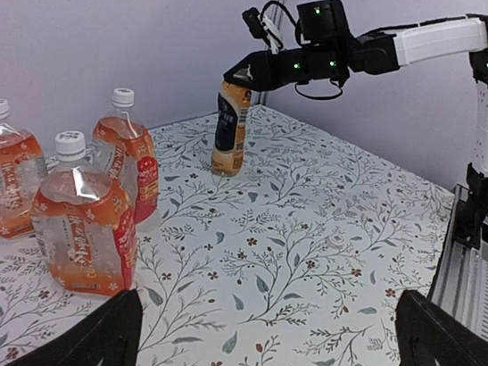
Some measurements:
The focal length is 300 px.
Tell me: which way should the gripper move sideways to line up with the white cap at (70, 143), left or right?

left

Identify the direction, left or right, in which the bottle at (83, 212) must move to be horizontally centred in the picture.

right

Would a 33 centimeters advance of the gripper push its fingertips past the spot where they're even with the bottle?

yes

